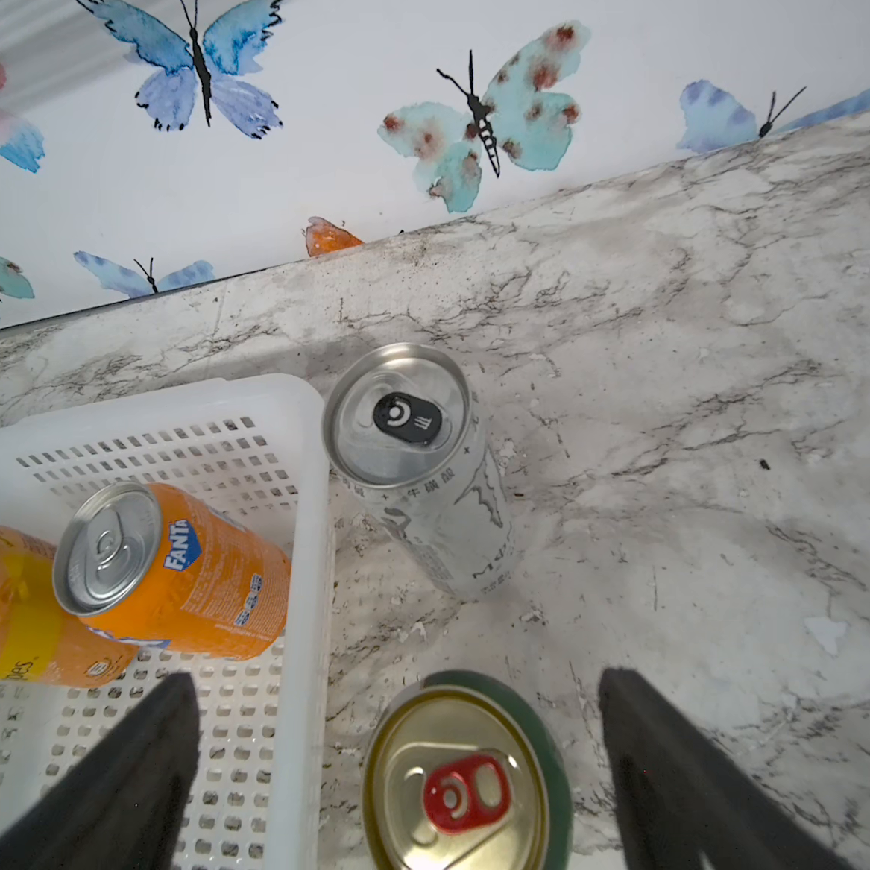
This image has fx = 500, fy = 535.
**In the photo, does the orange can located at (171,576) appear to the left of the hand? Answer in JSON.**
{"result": true}

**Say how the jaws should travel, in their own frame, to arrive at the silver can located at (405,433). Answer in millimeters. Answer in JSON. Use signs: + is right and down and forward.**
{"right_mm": 5, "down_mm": -9, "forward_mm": 86}

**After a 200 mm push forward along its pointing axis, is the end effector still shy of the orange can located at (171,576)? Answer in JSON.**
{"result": false}

